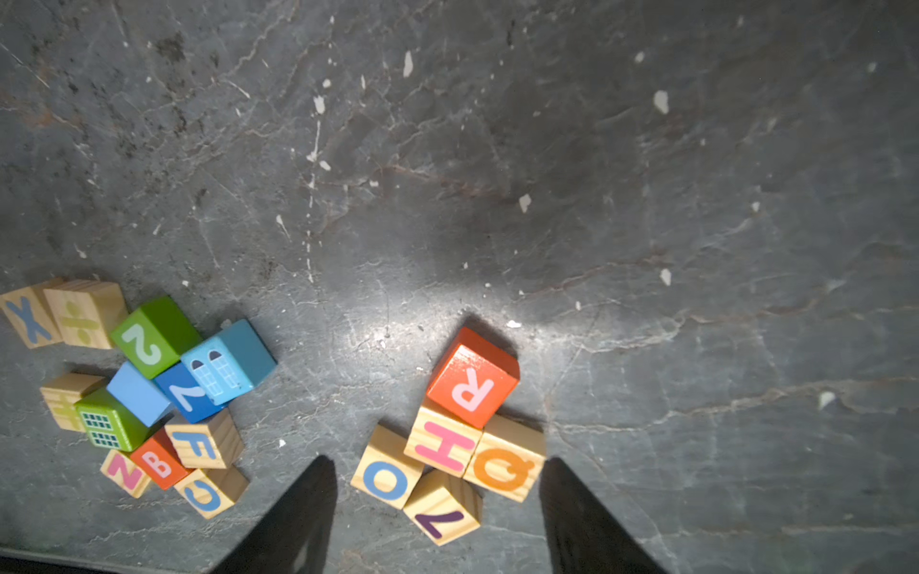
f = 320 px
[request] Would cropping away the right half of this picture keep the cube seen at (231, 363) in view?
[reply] Yes.
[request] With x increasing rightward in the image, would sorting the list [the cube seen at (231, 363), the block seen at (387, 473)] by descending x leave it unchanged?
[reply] No.
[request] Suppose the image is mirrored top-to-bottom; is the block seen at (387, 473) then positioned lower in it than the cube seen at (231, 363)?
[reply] No.
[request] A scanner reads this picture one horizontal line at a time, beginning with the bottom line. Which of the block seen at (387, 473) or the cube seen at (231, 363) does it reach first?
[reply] The block.
